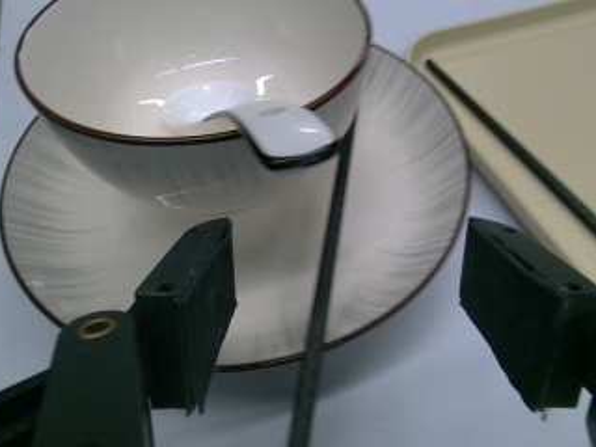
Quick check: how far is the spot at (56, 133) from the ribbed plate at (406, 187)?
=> 13.0 centimeters
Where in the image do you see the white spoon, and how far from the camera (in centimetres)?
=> (276, 127), 8.7 centimeters
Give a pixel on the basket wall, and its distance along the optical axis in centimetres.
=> basket wall not visible
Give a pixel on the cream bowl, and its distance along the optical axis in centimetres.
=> (192, 56), 18.1 centimeters
